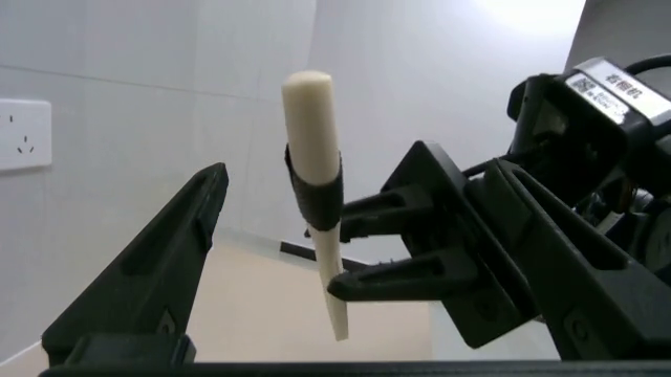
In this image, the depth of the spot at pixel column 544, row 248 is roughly 9.3 cm.
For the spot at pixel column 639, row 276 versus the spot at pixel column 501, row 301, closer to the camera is the spot at pixel column 639, row 276.
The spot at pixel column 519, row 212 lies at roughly 10.4 cm from the camera.
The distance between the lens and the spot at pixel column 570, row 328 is 8.3 cm.
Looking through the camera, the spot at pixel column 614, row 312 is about 7.0 cm away.
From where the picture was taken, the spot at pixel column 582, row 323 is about 7.9 cm away.
